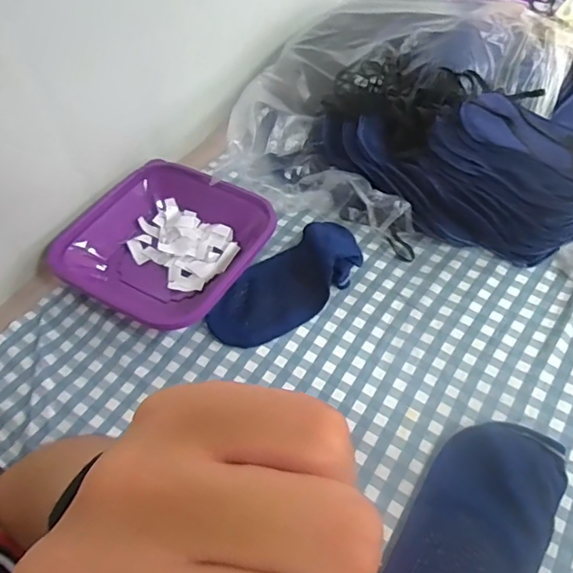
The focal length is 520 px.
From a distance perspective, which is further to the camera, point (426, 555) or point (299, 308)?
point (299, 308)

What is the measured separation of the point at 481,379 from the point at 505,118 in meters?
0.265

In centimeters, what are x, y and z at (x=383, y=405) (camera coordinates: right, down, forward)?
(8.3, 10.1, 44.6)

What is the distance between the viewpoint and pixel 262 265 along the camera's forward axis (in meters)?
0.547

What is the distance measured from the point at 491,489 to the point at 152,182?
0.455 meters

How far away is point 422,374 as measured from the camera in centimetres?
45.9

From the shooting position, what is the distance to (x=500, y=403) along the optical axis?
1.440 ft

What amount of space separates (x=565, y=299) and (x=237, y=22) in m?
0.505

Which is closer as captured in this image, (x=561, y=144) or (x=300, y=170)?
(x=561, y=144)

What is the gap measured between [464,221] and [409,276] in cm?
8.0

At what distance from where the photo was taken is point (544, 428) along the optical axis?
422 mm

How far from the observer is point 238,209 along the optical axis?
567 millimetres

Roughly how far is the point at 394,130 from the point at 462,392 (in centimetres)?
28.5

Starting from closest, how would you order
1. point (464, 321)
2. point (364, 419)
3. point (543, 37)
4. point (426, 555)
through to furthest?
point (426, 555), point (364, 419), point (464, 321), point (543, 37)

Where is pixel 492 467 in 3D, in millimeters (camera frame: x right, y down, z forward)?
(157, 138, 399)

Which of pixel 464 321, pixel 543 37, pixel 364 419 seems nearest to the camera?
pixel 364 419

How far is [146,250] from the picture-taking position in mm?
568

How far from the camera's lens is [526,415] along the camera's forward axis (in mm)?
431

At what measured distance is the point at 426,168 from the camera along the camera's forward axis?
54.0 cm

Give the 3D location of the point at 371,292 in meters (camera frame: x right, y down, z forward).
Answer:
(0.085, 0.006, 0.521)

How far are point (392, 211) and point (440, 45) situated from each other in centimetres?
21.1

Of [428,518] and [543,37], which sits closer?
[428,518]

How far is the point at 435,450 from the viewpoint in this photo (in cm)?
41.6
